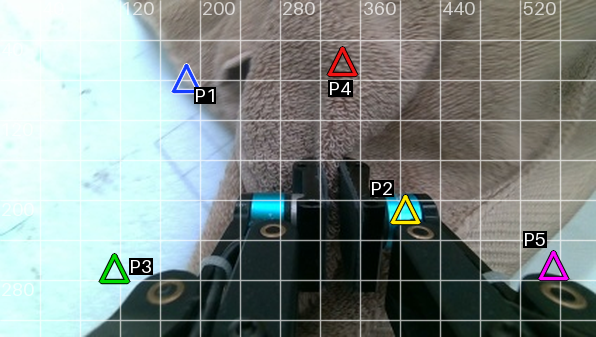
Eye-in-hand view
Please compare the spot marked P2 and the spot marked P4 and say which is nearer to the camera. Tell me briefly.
That's the spot marked P2.

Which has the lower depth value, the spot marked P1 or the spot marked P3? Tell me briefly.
The spot marked P3, I think.

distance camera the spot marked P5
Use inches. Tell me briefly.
About 4.1 inches.

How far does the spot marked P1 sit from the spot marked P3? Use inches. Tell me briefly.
3.7 inches

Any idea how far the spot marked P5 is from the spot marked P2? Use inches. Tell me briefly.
Around 2.7 inches.

